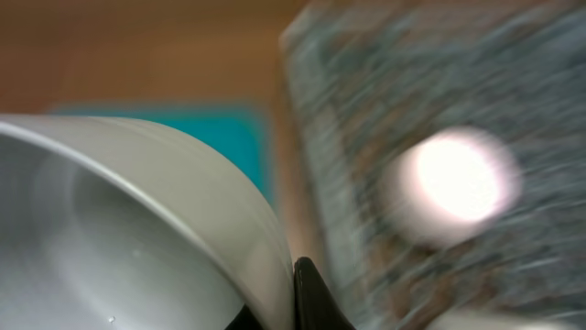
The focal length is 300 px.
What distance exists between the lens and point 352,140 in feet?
1.321

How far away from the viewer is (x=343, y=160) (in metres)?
0.389

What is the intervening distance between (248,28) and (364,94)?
23.8 centimetres

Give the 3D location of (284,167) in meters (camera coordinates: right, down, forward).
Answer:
(-0.008, 0.005, 0.390)

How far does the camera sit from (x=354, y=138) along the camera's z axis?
0.404 metres

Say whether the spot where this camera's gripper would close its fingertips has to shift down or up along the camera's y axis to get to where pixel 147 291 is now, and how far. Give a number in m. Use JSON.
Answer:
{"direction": "down", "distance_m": 0.018}

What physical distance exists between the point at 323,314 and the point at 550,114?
1.765 ft

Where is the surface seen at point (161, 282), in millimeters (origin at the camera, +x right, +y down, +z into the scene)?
(-54, 50, 123)

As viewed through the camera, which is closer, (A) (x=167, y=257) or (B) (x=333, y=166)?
(A) (x=167, y=257)

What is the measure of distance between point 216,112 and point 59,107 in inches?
8.41

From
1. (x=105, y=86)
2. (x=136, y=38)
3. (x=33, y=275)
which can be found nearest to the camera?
(x=33, y=275)

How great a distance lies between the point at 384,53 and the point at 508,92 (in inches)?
7.75

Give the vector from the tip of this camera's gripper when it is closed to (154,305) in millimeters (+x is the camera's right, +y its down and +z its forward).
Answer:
(-56, 24, 28)

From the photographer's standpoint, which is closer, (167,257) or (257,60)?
(167,257)

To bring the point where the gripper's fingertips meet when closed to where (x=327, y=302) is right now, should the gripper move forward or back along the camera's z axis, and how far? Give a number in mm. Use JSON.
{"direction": "back", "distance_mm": 31}

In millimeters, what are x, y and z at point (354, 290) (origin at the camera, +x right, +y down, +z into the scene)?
(69, 135, 317)

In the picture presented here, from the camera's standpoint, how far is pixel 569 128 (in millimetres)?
420

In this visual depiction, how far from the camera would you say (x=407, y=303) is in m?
0.318

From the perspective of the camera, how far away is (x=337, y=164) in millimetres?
387

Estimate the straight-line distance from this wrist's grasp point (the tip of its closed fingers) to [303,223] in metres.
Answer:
0.265

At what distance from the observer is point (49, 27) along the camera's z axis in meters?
0.467

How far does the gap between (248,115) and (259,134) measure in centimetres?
3.5

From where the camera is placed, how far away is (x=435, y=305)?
31.8 centimetres

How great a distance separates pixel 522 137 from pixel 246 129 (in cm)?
38.7

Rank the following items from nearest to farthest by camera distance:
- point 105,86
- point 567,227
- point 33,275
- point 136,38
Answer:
point 33,275
point 567,227
point 105,86
point 136,38

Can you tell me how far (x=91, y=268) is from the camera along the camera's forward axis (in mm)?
121

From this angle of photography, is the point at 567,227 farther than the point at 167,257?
Yes
